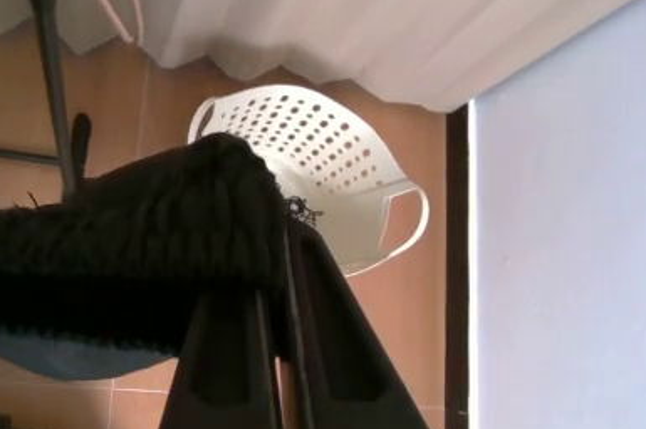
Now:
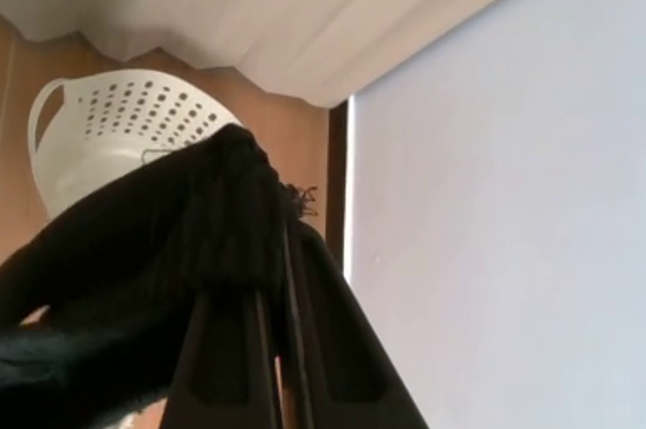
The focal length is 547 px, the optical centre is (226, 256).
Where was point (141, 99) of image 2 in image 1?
[274, 113]
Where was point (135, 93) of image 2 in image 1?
[269, 107]
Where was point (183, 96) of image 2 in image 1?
[316, 107]
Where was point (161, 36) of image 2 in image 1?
[285, 54]
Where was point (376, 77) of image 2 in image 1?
[500, 80]
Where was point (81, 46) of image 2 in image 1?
[209, 69]
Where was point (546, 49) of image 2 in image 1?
out of view
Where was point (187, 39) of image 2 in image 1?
[309, 54]
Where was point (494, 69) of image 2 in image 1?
[640, 64]
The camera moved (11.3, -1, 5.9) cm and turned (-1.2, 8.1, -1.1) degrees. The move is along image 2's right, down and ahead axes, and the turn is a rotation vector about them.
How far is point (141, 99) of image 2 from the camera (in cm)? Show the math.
Same point in image 1: (274, 113)
Lens distortion: small
Without the rotation = (274, 113) rotated by (1.2, -8.1, 1.1) degrees = (199, 101)
Disparity in x = 199 - 141 = 58 px
Pixels from centre = 199 - 226 = -27 px
Depth = (focal length * move right - pixels from centre * move ahead) / disparity = (547 * 11.3 - (-27) * 5.9) / 58 = (6181.1 - (-159.3)) / 58 = 6340.4 / 58 = 109.3 cm
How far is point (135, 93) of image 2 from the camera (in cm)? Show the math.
Same point in image 1: (269, 107)
Lens distortion: small
Without the rotation = (269, 107) rotated by (1.2, -8.1, 1.1) degrees = (195, 95)
Disparity in x = 195 - 135 = 60 px
Pixels from centre = 195 - 226 = -31 px
Depth = (focal length * move right - pixels from centre * move ahead) / disparity = (547 * 11.3 - (-31) * 5.9) / 60 = (6181.1 - (-182.9)) / 60 = 6364 / 60 = 106.1 cm
